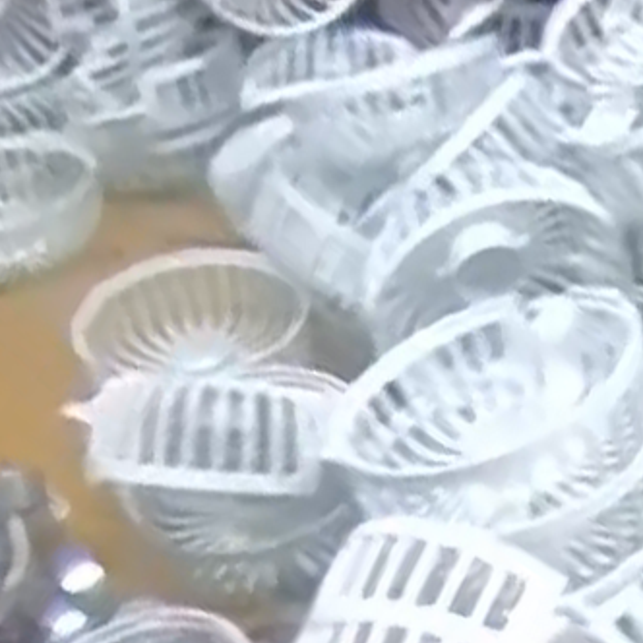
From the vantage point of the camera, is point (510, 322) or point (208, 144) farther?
point (208, 144)

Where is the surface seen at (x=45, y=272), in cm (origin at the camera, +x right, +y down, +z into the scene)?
(-12.6, -2.2, 70.0)

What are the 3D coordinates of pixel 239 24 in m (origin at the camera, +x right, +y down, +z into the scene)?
(-0.037, -0.137, 0.706)

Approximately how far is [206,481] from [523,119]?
0.178 metres

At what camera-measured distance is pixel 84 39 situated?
771mm

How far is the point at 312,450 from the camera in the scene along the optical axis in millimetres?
462

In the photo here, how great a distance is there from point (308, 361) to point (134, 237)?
18.5 cm

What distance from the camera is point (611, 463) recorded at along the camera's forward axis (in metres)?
0.388

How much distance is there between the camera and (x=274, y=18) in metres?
0.709

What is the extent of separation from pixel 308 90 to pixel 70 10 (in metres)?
0.154

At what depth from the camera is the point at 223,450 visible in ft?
1.500

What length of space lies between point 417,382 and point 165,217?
0.326m

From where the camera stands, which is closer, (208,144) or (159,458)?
(159,458)

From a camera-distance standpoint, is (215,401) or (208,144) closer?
(215,401)

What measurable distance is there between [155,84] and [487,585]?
1.296 ft

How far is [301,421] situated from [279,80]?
0.268 m

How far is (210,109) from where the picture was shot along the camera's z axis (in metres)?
0.730

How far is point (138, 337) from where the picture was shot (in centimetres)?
60.2

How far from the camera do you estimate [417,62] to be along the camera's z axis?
684 millimetres

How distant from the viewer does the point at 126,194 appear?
718mm

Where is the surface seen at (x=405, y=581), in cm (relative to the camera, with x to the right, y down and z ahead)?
(2.1, 6.6, 37.5)
